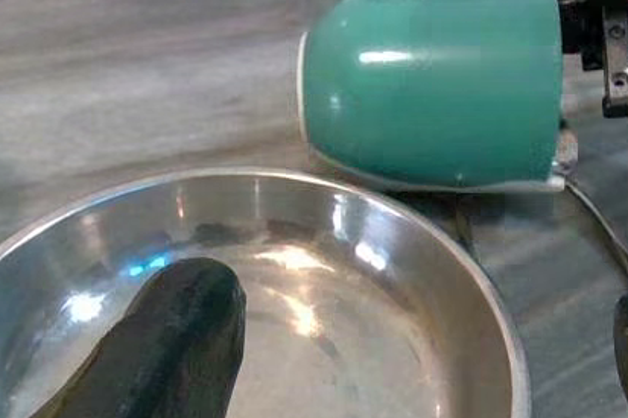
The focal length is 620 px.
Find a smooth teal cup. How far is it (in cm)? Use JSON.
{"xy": [432, 88], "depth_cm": 21.8}
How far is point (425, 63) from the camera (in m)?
0.22
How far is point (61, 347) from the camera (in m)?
0.19
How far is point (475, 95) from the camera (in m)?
0.22
